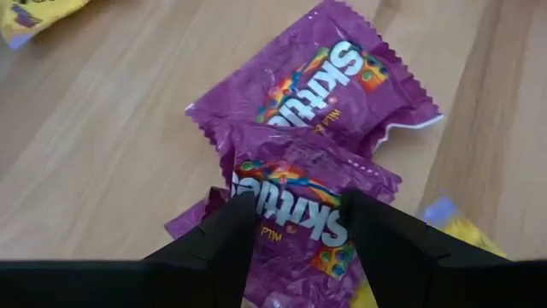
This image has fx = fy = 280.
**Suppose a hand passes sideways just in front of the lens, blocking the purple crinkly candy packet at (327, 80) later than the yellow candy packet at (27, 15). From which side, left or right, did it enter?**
Left

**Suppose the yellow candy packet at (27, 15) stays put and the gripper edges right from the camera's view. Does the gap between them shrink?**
No

